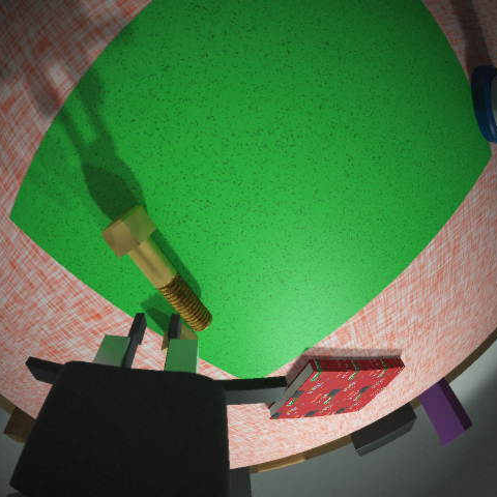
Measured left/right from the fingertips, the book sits 19 centimetres right.
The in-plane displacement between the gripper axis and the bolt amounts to 1 centimetre left and 2 centimetres up.
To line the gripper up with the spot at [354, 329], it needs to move 19 centimetres right.
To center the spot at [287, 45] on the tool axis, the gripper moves 8 centimetres right and 17 centimetres up.
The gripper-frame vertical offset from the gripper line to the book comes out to 17 centimetres down.
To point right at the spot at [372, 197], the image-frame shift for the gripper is up.
